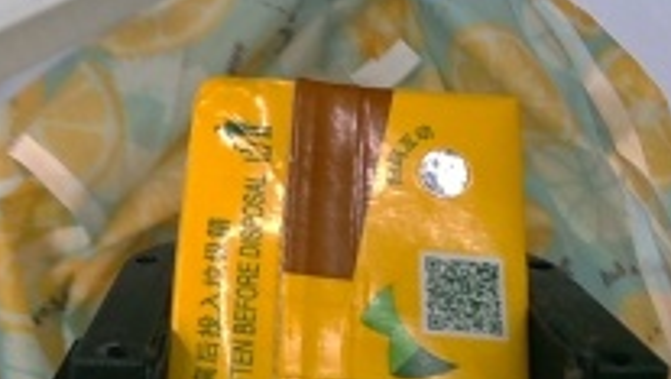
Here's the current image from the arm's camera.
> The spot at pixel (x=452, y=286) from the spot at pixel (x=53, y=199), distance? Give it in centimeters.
15.4 centimeters
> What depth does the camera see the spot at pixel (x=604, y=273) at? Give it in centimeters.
24.2 centimeters
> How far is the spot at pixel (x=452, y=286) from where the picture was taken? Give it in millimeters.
80 millimeters
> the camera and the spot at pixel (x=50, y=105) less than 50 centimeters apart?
yes
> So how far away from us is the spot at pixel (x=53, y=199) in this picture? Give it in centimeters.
20.0 centimeters
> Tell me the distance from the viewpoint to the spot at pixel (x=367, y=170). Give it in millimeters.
82 millimeters
